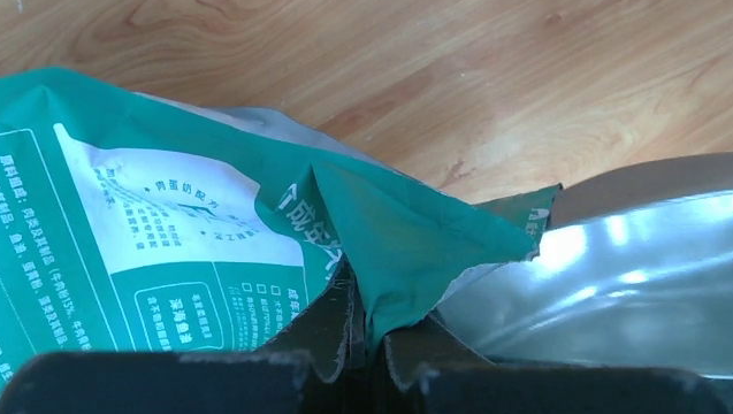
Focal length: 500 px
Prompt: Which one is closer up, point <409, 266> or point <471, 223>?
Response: Point <409, 266>.

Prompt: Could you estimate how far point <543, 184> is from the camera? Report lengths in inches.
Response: 13.0 in.

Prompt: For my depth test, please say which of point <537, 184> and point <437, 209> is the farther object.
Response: Point <537, 184>.

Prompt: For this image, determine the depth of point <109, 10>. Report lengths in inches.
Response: 10.9 in.

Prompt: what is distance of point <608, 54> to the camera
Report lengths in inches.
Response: 12.2 in.

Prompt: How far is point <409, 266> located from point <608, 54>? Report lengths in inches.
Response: 10.5 in.

